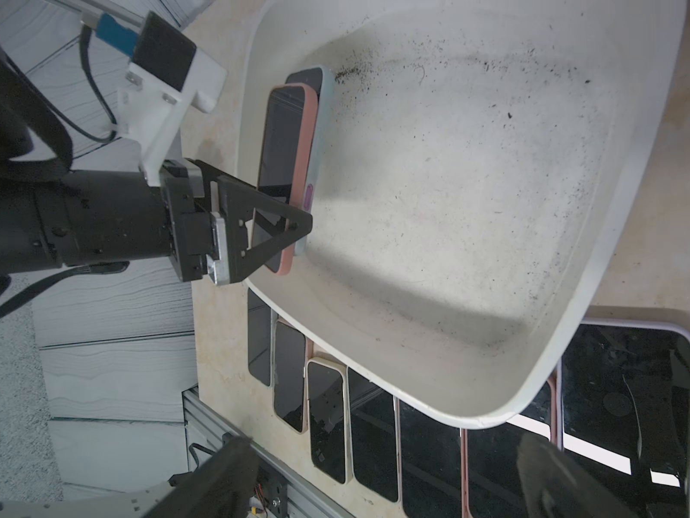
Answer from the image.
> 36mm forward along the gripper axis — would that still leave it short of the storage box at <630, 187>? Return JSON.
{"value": true}
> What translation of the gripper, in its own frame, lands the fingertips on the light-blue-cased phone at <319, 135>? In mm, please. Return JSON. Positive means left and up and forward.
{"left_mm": 61, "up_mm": 74, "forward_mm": 204}
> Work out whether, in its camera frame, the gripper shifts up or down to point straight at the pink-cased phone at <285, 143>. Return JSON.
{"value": "up"}
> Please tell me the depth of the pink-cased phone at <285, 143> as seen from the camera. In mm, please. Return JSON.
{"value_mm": 248}
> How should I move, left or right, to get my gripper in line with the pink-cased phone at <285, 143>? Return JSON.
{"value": "left"}
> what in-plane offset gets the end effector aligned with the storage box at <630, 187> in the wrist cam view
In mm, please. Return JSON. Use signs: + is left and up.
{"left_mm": -114, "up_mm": 60}
